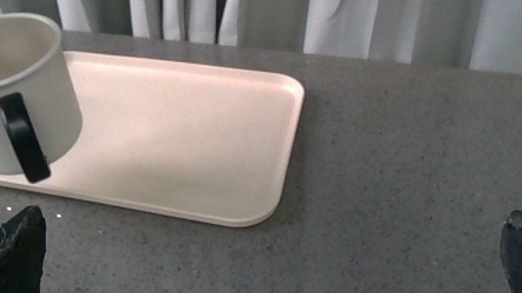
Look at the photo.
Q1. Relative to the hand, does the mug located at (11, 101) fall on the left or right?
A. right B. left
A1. B. left

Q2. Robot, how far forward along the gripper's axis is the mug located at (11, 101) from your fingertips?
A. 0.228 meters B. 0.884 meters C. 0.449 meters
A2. A. 0.228 meters

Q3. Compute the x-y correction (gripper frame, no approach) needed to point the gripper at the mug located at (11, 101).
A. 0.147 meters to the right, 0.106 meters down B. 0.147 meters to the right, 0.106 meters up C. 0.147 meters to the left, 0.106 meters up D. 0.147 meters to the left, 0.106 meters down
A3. D. 0.147 meters to the left, 0.106 meters down

